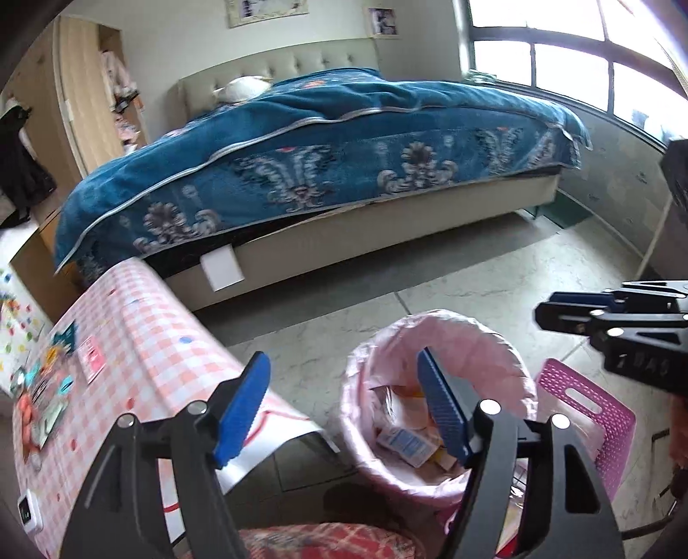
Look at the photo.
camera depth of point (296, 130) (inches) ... 17.2
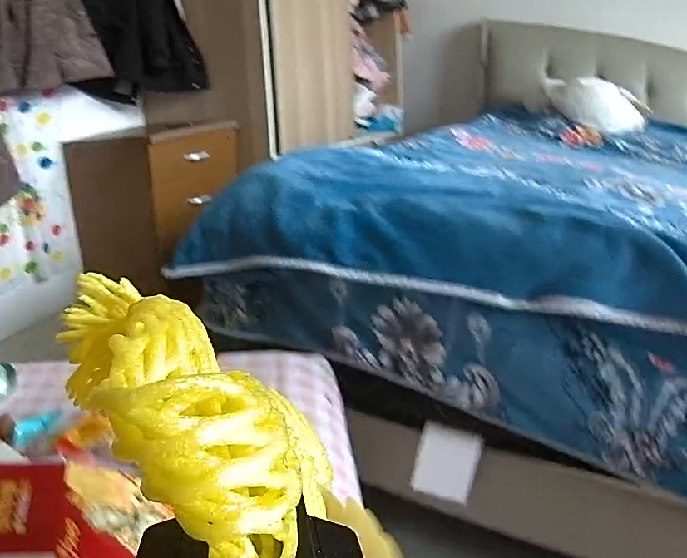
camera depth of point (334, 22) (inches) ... 73.0
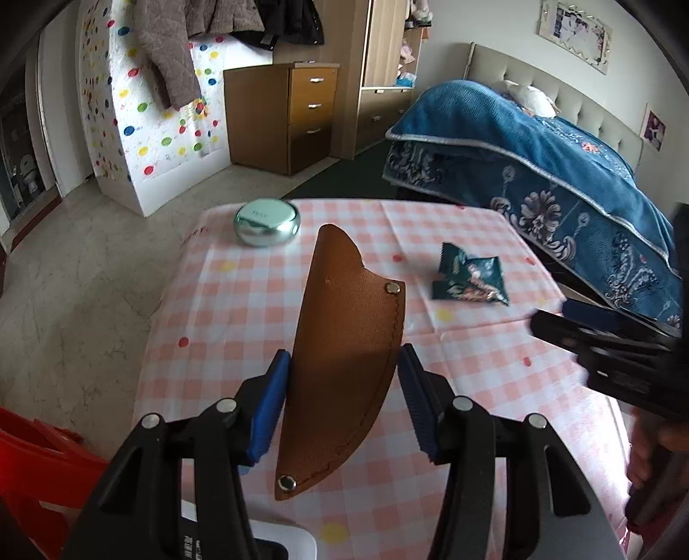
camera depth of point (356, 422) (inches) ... 3.7
